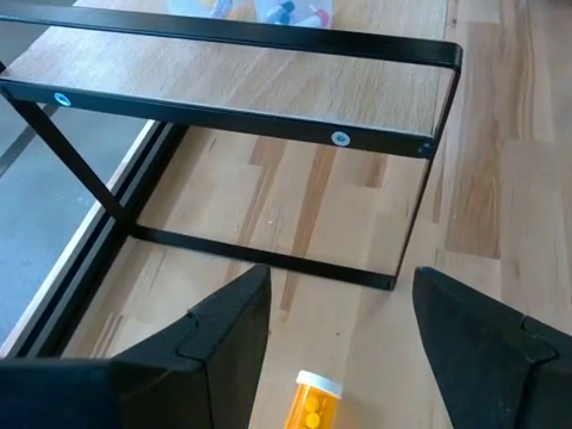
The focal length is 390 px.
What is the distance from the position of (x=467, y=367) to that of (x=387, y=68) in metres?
0.12

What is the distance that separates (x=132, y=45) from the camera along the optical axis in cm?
18.6

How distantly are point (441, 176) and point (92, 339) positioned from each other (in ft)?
0.90

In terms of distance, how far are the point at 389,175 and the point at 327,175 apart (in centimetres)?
4.9

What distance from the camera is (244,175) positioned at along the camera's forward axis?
1.055 feet

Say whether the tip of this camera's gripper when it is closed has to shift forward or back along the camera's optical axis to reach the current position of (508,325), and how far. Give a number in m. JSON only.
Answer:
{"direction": "back", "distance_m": 0.041}

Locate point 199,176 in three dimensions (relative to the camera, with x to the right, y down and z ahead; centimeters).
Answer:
(-7.1, -3.1, 32.7)

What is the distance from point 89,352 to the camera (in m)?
0.26

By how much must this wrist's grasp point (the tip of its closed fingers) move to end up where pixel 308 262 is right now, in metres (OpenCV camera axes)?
(-0.003, 0.014, 0.162)

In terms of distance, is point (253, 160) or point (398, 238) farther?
point (253, 160)

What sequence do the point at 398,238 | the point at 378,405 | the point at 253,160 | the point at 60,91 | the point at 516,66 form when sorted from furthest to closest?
the point at 516,66 → the point at 253,160 → the point at 398,238 → the point at 378,405 → the point at 60,91

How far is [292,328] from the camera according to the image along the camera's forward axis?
0.25 metres

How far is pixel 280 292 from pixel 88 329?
5.11 inches

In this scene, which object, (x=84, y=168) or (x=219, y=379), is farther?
(x=84, y=168)

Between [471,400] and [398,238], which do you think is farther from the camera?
[398,238]

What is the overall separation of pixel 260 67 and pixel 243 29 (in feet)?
0.13

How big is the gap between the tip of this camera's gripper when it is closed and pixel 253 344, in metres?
0.04

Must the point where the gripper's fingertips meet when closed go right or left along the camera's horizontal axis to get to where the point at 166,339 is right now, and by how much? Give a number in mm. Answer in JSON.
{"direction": "left", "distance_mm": 38}

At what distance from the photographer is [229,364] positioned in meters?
0.07

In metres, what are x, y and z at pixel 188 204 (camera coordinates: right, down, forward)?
(-0.076, -0.008, 0.312)

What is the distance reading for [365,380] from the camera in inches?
8.81

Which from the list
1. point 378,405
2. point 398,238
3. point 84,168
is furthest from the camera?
point 398,238

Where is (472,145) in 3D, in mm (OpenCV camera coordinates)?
(154, -57, 308)

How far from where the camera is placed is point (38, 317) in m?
0.26

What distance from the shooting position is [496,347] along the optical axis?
0.07m

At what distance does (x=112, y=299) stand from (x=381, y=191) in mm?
210

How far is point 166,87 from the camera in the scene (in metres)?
0.17
